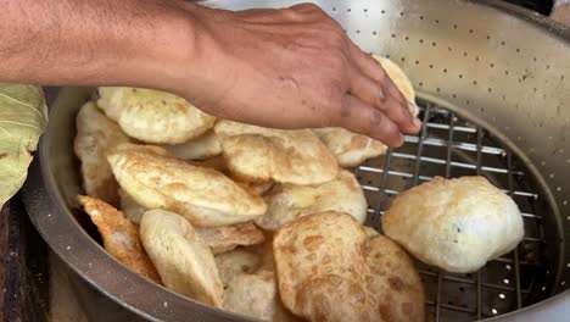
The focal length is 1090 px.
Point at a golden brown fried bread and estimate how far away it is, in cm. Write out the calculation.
Position in the image: (183, 188)
Endpoints: (107, 159), (260, 215)
Apparent span = sqrt((260 - 107)**2 + (215 - 159)**2) = 163 px
Physical span ~ 11.0 cm
Depth = focal length * physical span / apparent span = 1090 * 11.0 / 163 = 73.6 cm
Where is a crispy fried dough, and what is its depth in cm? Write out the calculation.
Position in the image: (454, 222)
Endpoints: (383, 220), (523, 227)
Apparent span = sqrt((523 - 383)**2 + (227 - 220)**2) = 140 px
Physical span ~ 9.8 cm
Depth = focal length * physical span / apparent span = 1090 * 9.8 / 140 = 76.3 cm
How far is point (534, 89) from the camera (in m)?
0.89
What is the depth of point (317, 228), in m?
0.74
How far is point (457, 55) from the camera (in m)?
0.93
